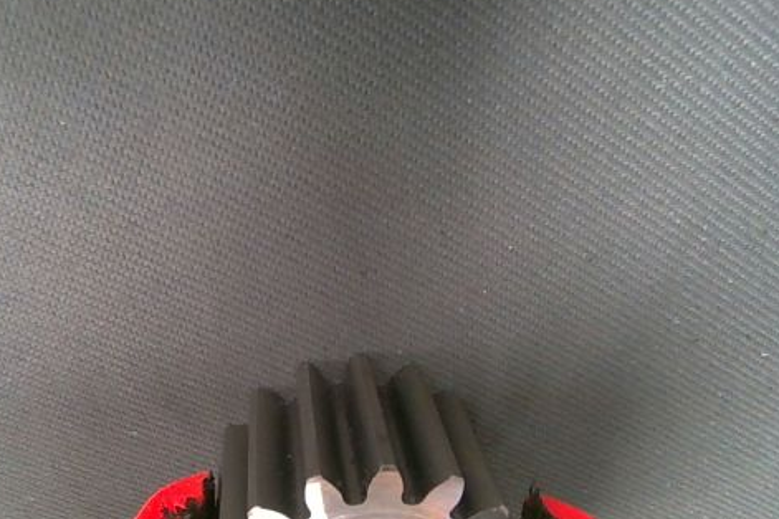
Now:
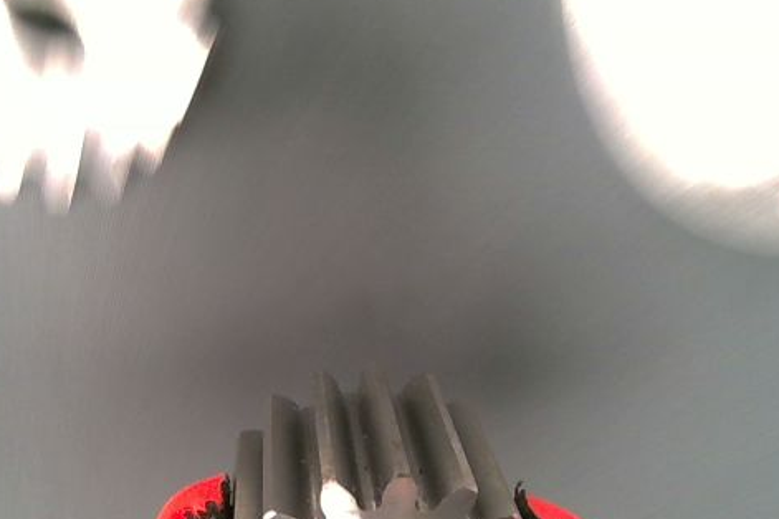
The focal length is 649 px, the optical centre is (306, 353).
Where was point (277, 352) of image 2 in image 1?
[574, 205]
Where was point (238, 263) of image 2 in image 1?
[575, 0]
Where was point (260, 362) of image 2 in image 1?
[539, 221]
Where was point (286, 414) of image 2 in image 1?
on the gripper
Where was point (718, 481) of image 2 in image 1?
out of view
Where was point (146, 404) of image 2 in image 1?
[311, 274]
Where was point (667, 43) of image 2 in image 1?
out of view
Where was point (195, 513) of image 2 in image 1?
on the gripper
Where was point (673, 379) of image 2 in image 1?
out of view
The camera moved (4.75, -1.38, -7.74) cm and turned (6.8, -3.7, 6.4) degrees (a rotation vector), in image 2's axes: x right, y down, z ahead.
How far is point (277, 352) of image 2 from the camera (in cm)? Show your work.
In image 1: (574, 205)
Lens distortion: small
With the camera's turn undone = (574, 205) rotated by (-6.8, 3.7, -6.4) degrees = (603, 250)
Shift in x = 603 − 277 = 326 px
Pixels from centre = 603 − 306 = 297 px
Depth = (focal length × move right − pixels from centre × move ahead) / shift = (649 × 4.75 − 297 × (-7.74)) / 326 = (3082.75 − (-2298.78)) / 326 = 5381.53 / 326 = 16.5 cm
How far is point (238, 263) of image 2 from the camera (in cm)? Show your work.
In image 1: (575, 0)
Lens distortion: small
With the camera's turn undone = (575, 0) rotated by (-6.8, 3.7, -6.4) degrees = (572, 58)
Shift in x = 572 − 238 = 334 px
Pixels from centre = 572 − 306 = 266 px
Depth = (focal length × move right − pixels from centre × move ahead) / shift = (649 × 4.75 − 266 × (-7.74)) / 334 = (3082.75 − (-2058.84)) / 334 = 5141.59 / 334 = 15.4 cm
